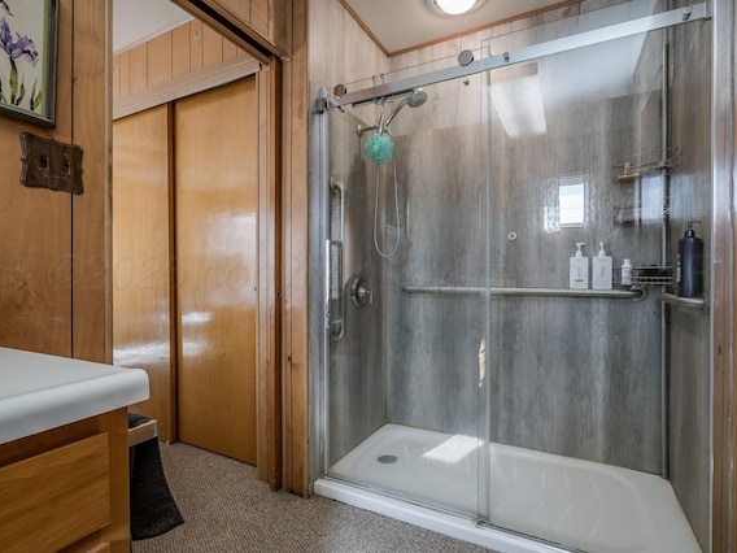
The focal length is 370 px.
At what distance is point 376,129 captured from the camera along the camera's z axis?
204 cm

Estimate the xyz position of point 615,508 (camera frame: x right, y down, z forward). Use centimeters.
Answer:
(106, 99, 153)

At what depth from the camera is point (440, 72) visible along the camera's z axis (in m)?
1.71

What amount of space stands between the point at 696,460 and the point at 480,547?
0.87m

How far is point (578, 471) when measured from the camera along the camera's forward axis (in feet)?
5.89

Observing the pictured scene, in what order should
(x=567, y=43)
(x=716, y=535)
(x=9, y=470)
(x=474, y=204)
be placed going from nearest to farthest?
(x=9, y=470) → (x=716, y=535) → (x=567, y=43) → (x=474, y=204)

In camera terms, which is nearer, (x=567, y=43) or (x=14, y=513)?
(x=14, y=513)

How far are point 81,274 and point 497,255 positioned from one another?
181 cm

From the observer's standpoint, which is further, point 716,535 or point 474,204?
point 474,204

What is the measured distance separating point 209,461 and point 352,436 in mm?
807

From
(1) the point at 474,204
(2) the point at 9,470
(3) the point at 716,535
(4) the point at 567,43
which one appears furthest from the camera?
(1) the point at 474,204

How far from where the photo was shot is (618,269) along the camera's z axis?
179 centimetres

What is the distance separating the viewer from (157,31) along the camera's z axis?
7.23 feet

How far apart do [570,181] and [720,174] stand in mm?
766

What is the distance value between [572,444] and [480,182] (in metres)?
1.49

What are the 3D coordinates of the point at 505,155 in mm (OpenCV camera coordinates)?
(758, -670, 1998)

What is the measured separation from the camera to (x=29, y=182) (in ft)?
2.94

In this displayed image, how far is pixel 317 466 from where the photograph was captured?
178cm

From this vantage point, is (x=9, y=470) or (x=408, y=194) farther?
(x=408, y=194)

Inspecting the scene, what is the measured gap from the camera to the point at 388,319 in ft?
7.56

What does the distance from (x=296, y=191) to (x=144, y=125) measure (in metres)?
1.33

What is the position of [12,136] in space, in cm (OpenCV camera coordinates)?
(-81, -32, 87)

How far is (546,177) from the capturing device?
1.92 m
